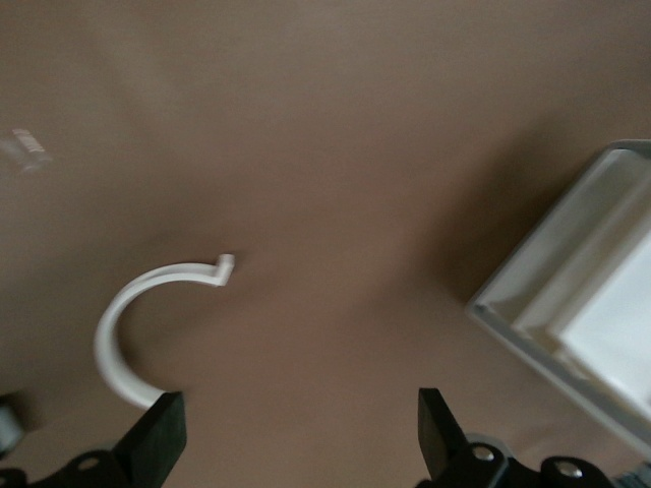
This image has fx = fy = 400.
At what distance from the camera does the curved white plastic strip at (107, 333) appear in m? Digits only.
0.374
Which one is farther, camera-wise: the spot at pixel (269, 326) or the spot at pixel (72, 161)?
spot at pixel (269, 326)
how far away is the spot at pixel (273, 349) from the curved white plastic strip at (107, 333)
Give it in m. Digits only.
0.169
Can you tell if the spot at pixel (270, 177) is more than 0.6 meters away from the camera? Yes or no?
no
Kindly provide the distance between the spot at pixel (489, 357) and the spot at pixel (270, 177). Give it in m. Digits only.
0.393
I want the one farther from the camera, the spot at pixel (489, 357) or the spot at pixel (198, 21).
spot at pixel (489, 357)
How much is the distance from the spot at pixel (72, 161) to the spot at pixel (198, 21) in m? Digits only.
0.161
Please report the distance between the lens and the spot at pixel (409, 172). Give it in m. Digits only.
0.427
